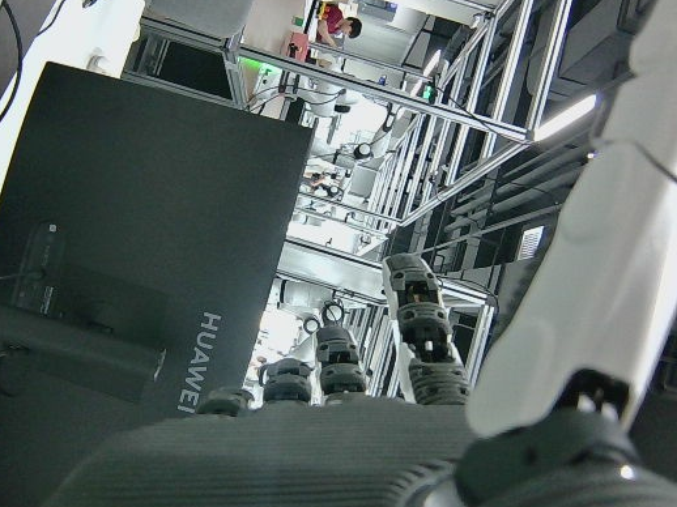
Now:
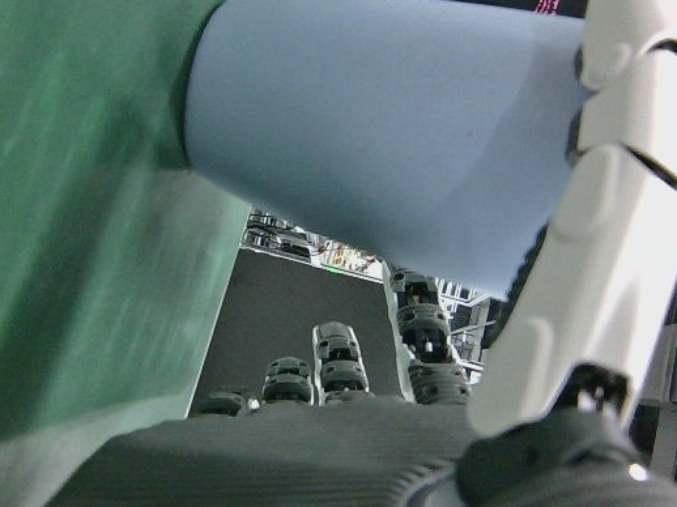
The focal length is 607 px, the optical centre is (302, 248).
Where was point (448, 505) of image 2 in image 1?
moved
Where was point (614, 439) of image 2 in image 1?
on the gripper
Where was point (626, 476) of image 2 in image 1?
on the gripper
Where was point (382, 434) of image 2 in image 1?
on the gripper
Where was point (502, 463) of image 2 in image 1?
on the gripper
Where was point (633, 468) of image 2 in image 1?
on the gripper
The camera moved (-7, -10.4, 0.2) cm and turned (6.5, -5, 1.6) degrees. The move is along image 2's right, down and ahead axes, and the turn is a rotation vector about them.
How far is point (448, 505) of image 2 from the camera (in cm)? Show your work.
In image 1: it moved, so can't triangulate
Depth by eye: about 7.7 cm
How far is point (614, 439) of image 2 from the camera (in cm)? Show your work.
In image 1: it moves with the camera, so can't triangulate
Depth by eye: about 6.8 cm
